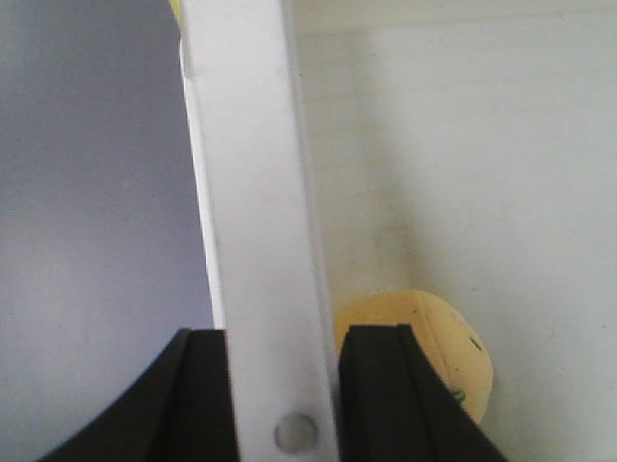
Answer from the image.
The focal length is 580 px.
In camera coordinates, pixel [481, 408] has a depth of 29 centimeters.
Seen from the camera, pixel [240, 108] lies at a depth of 9 centimeters.
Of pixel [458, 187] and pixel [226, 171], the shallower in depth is pixel [226, 171].
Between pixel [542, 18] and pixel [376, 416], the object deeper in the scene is pixel [542, 18].
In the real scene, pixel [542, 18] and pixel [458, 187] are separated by 12 centimeters, point to point.
